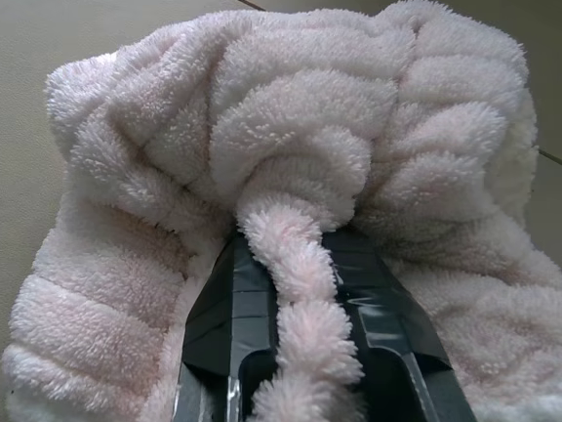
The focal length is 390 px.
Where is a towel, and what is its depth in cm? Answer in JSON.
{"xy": [283, 128], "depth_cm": 6.8}
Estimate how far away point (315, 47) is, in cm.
7.2
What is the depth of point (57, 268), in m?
0.08
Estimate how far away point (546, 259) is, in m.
0.08
